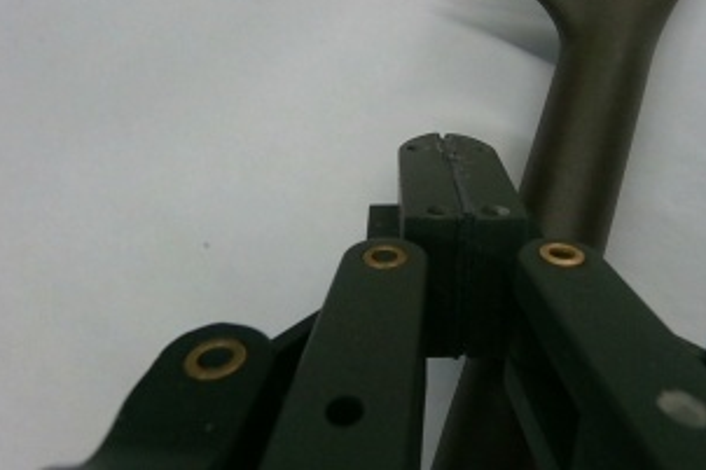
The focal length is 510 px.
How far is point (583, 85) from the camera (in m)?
0.098
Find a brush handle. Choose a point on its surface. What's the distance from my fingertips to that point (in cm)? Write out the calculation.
Where the fingertips would meet: pixel (446, 218), depth: about 11.2 cm
Brush handle: pixel (576, 160), depth: about 9.3 cm
Ahead = object depth - fingertip depth = 9.3 - 11.2 = -1.9 cm
Right of the fingertips: about 2.2 cm
Down from the fingertips: about -1.2 cm
Straight-line distance = sqrt(ahead^2 + right^2 + down^2) = sqrt((-1.9)^2 + 2.2^2 + (-1.2)^2) = 3.1 cm
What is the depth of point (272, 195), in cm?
12.0
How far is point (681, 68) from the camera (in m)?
0.113
